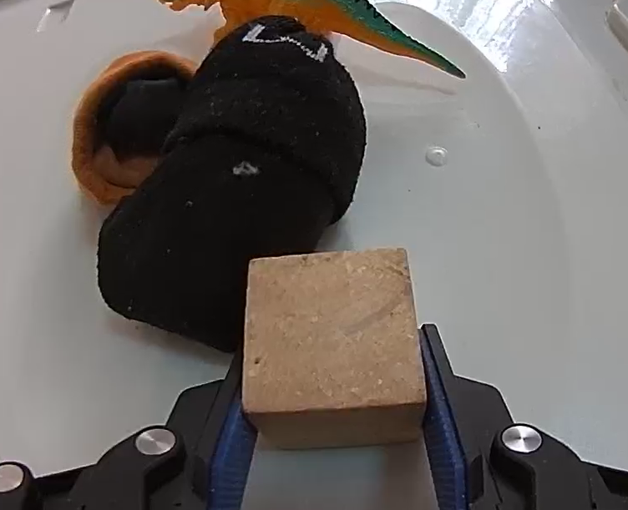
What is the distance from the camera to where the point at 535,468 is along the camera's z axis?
6.7 centimetres

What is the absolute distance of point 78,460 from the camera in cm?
12.3

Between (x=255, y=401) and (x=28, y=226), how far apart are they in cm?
12.7

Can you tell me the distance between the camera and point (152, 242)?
0.402 ft

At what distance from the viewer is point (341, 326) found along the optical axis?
98 millimetres

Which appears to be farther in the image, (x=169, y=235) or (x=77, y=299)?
(x=77, y=299)

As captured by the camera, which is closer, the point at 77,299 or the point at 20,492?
the point at 20,492

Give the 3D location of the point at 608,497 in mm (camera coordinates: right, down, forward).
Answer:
(45, 39, 65)

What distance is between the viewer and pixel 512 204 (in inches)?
5.98

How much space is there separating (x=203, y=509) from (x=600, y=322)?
115 millimetres

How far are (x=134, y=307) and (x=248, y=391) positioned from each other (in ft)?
0.175

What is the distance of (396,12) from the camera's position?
211 mm

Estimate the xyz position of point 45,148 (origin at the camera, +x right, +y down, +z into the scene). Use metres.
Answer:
(-0.112, -0.042, 0.189)

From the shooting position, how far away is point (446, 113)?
0.175 meters

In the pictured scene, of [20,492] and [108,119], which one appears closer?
[20,492]

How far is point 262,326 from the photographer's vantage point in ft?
0.328

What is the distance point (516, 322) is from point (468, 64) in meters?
0.110
